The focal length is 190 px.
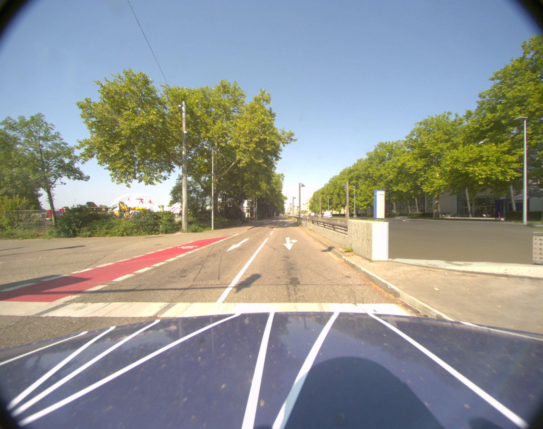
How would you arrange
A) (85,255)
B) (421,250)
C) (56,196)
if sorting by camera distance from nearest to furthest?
(421,250)
(85,255)
(56,196)

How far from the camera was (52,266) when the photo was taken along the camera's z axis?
7155 mm

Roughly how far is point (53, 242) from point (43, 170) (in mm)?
5099

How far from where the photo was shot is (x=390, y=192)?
39.6 m

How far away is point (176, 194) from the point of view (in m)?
19.5

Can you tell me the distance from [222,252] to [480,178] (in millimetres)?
23003

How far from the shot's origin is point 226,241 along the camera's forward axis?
1293cm

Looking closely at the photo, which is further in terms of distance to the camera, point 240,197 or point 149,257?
point 240,197

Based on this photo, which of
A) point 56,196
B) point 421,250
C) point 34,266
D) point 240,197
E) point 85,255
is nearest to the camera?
point 421,250

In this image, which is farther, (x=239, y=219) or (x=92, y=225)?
(x=239, y=219)

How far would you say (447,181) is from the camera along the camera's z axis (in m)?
26.0

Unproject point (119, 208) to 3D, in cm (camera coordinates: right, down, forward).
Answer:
(-2733, -142, 3397)

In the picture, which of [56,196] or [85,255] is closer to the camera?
[85,255]

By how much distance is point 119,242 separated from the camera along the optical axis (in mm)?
12507

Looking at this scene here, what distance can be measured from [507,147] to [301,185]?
21959mm

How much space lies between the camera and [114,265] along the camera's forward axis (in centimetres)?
710

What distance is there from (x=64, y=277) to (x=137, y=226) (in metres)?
10.3

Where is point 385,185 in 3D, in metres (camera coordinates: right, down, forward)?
(23.84, -6.52, 40.24)

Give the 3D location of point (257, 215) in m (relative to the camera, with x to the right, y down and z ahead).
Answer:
(-4.18, -0.34, 51.65)

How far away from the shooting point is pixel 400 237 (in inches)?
192

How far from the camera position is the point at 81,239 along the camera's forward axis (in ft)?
45.0

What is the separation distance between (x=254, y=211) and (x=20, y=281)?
45.3 metres

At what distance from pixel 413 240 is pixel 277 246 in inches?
252
